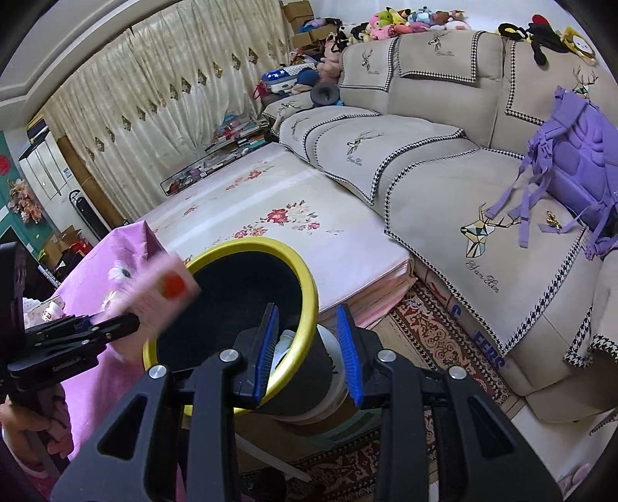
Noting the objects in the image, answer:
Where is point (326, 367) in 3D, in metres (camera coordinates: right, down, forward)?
(0.032, 0.184, 0.349)

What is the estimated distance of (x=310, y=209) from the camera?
115.1 cm

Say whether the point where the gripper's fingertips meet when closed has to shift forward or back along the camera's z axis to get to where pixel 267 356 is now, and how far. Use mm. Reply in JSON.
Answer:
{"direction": "back", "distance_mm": 45}

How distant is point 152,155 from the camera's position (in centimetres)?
213.1

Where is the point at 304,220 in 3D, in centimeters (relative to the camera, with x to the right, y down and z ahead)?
(-0.9, -15.1, 110.1)

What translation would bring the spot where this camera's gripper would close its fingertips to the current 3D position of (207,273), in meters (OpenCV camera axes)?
(-0.143, -0.007, 0.191)

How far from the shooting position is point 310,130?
4.207ft

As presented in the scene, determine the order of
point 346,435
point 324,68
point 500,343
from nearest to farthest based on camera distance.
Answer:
point 500,343
point 346,435
point 324,68

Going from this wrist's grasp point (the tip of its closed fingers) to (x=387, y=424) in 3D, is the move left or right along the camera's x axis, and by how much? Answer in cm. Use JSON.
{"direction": "right", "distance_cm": 2.1}

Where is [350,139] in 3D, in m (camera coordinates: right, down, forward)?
(0.191, -0.493, 0.944)

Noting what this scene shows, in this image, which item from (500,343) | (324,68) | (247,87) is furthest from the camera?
(247,87)

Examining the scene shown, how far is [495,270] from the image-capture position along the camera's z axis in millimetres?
404

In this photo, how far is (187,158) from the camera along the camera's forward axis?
2332mm

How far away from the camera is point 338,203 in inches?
43.80

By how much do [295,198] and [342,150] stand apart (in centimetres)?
40.2

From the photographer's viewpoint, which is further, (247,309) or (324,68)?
(324,68)

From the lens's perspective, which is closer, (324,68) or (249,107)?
(324,68)

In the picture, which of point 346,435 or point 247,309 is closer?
point 247,309

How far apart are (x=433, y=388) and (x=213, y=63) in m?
2.834

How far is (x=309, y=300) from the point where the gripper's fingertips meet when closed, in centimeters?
8.5

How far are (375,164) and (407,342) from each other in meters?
0.647

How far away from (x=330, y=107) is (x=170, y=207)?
163.8 cm

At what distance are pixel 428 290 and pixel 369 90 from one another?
4.352 ft

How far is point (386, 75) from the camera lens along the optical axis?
112.8 cm

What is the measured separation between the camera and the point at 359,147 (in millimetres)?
876

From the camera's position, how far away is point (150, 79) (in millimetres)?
1584

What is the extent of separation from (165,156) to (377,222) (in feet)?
8.236
